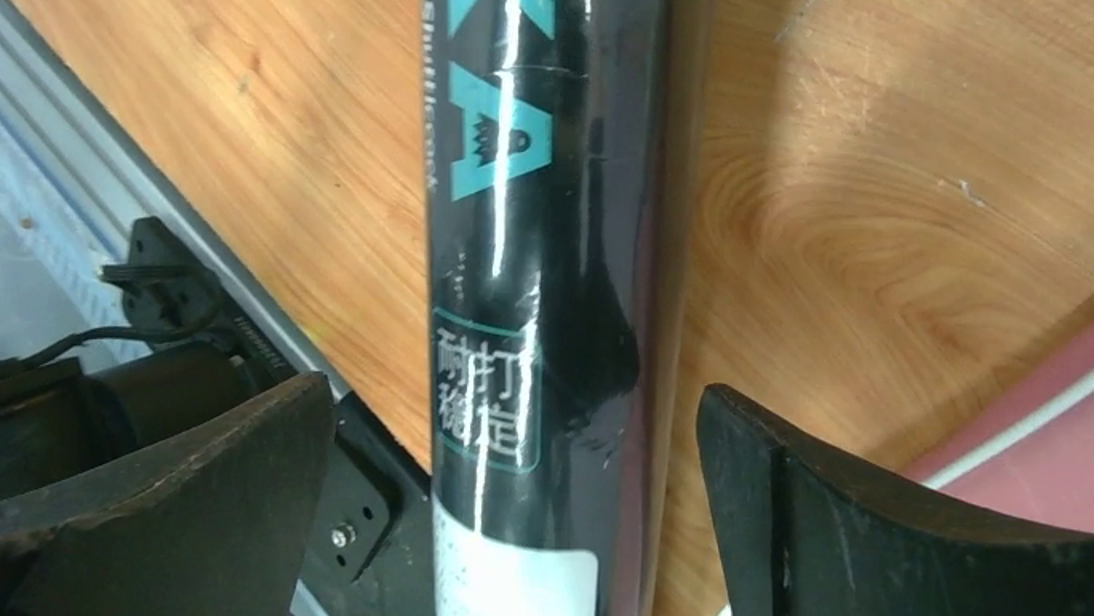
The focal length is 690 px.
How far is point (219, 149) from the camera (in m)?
0.299
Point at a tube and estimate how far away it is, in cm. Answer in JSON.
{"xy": [563, 37], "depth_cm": 12.4}
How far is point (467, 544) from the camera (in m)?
0.171
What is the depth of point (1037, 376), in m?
0.142
